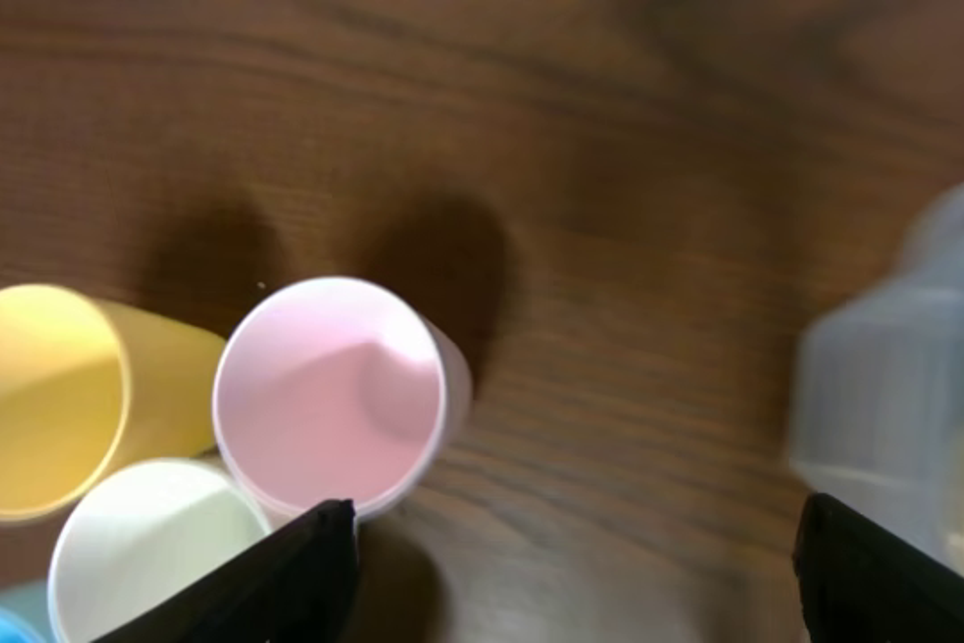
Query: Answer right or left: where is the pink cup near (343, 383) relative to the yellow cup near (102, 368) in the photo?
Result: right
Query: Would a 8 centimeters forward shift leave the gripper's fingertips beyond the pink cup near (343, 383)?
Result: No
